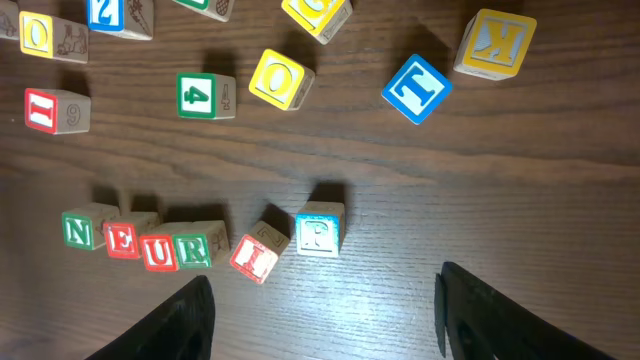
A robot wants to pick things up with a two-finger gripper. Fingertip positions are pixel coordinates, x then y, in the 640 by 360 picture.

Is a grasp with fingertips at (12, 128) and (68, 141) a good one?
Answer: No

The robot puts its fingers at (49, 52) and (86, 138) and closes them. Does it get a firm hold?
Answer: No

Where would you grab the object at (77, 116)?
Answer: [[62, 140], [64, 75]]

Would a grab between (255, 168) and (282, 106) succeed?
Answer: No

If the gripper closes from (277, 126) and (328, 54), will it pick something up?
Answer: Yes

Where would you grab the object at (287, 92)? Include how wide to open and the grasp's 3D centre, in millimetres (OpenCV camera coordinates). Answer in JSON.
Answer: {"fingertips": [[255, 63], [320, 100]], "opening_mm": 54, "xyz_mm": [-20, -68, 227]}

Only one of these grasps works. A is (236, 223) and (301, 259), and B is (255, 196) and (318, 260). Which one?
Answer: A

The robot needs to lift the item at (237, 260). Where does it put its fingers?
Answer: [[239, 227], [292, 265]]

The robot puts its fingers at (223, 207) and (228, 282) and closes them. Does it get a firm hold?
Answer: No

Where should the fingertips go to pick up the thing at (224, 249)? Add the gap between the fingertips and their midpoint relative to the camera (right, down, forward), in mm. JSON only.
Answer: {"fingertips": [[167, 204], [175, 275]], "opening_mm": 66, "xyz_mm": [-124, 54, 278]}

